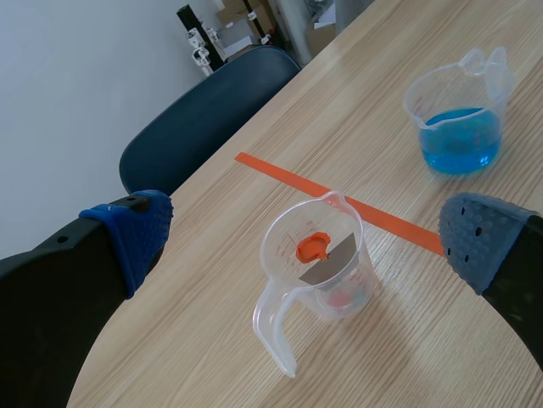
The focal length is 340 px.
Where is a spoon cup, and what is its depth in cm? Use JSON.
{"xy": [339, 285], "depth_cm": 26.0}
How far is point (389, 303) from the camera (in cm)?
30.4
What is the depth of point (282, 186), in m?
0.478
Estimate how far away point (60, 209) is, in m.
1.023
